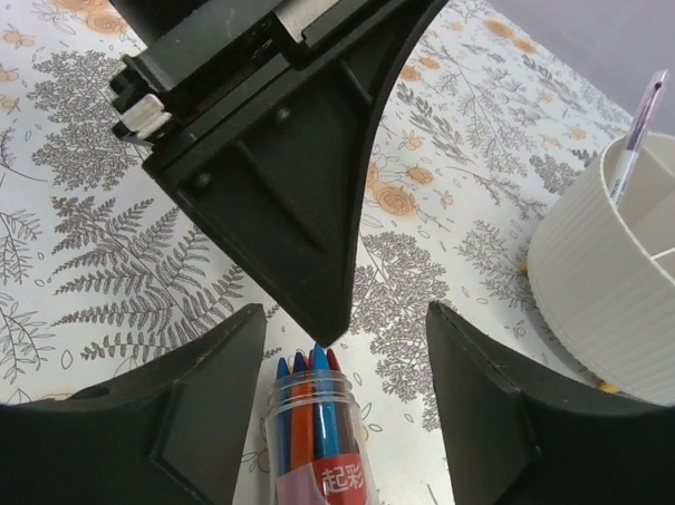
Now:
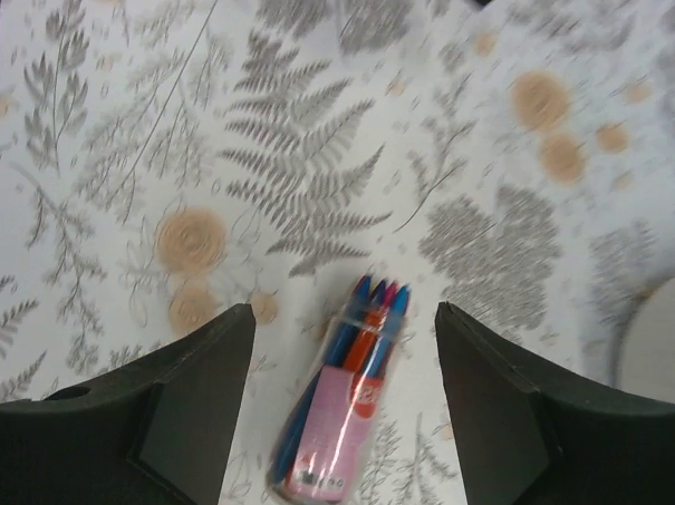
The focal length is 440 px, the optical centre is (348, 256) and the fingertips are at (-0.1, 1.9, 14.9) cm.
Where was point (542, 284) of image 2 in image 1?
[448, 298]
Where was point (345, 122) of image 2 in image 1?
[193, 239]
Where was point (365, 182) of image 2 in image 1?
[240, 282]
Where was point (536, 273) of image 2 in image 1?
[436, 292]
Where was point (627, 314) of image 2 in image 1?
[523, 290]
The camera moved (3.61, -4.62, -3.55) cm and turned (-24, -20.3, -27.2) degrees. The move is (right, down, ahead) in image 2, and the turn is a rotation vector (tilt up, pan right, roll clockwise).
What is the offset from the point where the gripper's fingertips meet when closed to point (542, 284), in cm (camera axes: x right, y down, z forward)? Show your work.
Same point in image 1: (448, 298)
Lens distortion: small
Corrected for the turn = (448, 298) rotated by (24, 20.3, 27.2) degrees = (646, 199)
Parallax in x = 646 − 542 = 104 px
Pixels from centre = 646 − 348 = 298 px
Depth = (focal length × move right − pixels from centre × move ahead) ÷ parallax = (440 × 3.61 − 298 × (-3.55)) ÷ 104 = (1588.4 − (-1057.9)) ÷ 104 = 2646.3 ÷ 104 = 25.4 cm
Right of the camera = (x − centre x) × depth ÷ focal length = (542 − 348) × 25.4 ÷ 440 = 11.2 cm
Down from the camera = (y − centre y) × depth ÷ focal length = (284 − 256) × 25.4 ÷ 440 = 1.6 cm
From the fingertips = (right, down, depth) − fingertips = (11.2, 1.6, 25.4) − (-0.1, 1.9, 14.9) = (11.3, -0.3, 10.5) cm
Between the fingers? no
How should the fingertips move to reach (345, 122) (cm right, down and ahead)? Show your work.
Same point in image 1: (193, 239)
Lens distortion: small
Corrected for the turn = (193, 239) rotated by (24, 20.3, 27.2) degrees = (415, 11)
Parallax in y = 11 − 122 = -111 px
Pixels from centre = 11 − 256 = -245 px
Depth = (focal length × move down − pixels from centre × move ahead) ÷ parallax = (440 × (-4.62) − (-245) × (-3.55)) ÷ (-111) = (-2032.8 − 869.75) ÷ (-111) = -2902.55 ÷ (-111) = 26.1 cm
Right of the camera = (x − centre x) × depth ÷ focal length = (345 − 348) × 26.1 ÷ 440 = -0.2 cm
Down from the camera = (y − centre y) × depth ÷ focal length = (122 − 256) × 26.1 ÷ 440 = -7.9 cm
From the fingertips = (right, down, depth) − fingertips = (-0.2, -7.9, 26.1) − (-0.1, 1.9, 14.9) = (-0.1, -9.8, 11.2) cm
Between the fingers? no
